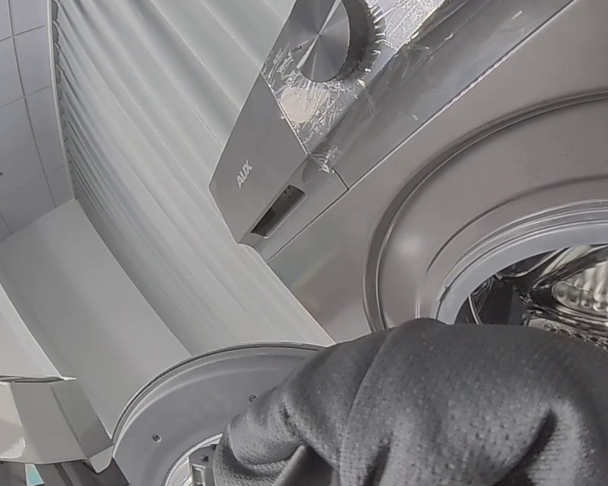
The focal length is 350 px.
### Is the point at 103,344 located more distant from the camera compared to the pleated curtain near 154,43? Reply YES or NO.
YES

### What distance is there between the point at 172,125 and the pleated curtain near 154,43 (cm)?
approx 34.7 centimetres

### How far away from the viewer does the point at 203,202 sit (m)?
About 1.616 metres from the camera.

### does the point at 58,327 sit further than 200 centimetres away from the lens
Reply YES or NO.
YES

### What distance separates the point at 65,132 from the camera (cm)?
301.5 centimetres from the camera.

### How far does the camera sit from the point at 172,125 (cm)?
The camera is 145.4 centimetres from the point at 172,125.

